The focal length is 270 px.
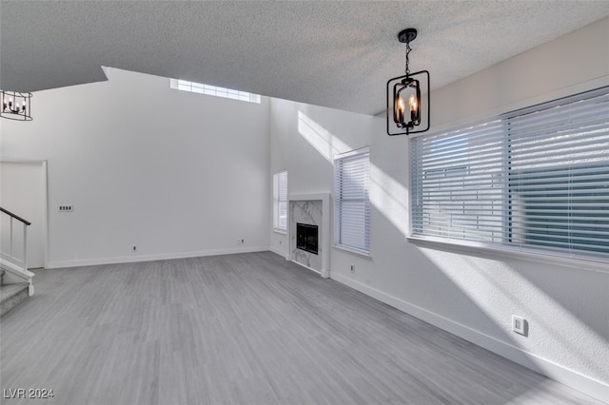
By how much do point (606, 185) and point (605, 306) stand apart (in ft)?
2.71

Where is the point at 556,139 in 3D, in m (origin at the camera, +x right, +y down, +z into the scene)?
(1.97, -0.50, 2.08)

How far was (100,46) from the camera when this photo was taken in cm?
211

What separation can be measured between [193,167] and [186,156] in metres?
0.32

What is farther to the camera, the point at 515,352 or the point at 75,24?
the point at 515,352

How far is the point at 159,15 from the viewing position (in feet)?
5.78

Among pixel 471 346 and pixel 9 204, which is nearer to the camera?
pixel 471 346

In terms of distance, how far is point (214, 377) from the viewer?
81.4 inches

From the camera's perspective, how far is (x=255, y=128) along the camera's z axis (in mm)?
7266

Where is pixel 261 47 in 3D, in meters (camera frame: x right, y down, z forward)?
(-0.35, -1.25, 2.13)

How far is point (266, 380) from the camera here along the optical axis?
2.03 metres

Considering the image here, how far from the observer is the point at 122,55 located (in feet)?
7.36

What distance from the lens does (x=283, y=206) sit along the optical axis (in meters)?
6.96

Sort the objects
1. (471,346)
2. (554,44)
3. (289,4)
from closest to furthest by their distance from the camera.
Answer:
(289,4) → (554,44) → (471,346)

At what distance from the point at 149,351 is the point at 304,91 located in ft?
9.95

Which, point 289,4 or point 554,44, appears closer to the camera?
point 289,4

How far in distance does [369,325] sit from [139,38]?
3390 mm

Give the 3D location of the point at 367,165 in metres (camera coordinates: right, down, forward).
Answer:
(0.98, -0.57, 4.10)

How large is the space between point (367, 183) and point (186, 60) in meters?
2.80

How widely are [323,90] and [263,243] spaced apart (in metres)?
5.24

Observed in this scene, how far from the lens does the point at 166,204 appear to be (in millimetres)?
6316

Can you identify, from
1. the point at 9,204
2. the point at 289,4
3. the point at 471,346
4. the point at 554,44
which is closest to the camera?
the point at 289,4

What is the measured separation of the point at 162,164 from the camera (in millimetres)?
6277
